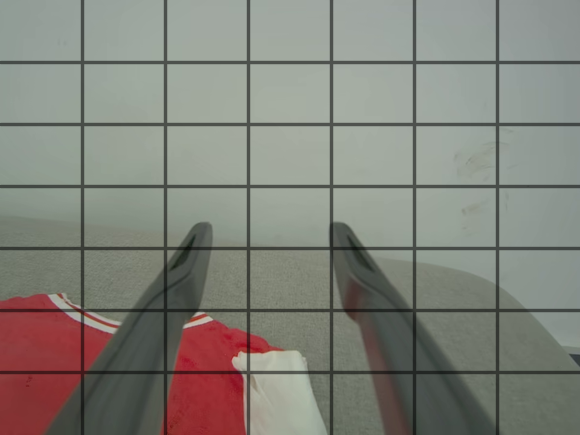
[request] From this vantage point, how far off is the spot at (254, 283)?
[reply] 32.6 centimeters.
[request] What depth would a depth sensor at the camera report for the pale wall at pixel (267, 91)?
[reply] 49.3 centimeters.
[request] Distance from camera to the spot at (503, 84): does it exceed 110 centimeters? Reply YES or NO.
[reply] NO.
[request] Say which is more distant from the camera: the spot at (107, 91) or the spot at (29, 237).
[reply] The spot at (107, 91).
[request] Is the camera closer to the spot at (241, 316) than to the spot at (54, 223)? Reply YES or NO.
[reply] YES.
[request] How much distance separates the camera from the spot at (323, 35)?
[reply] 45.6 centimeters.
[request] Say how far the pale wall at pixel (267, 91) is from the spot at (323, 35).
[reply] 11.9 centimeters.
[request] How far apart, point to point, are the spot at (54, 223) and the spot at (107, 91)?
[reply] 25.5 centimeters.
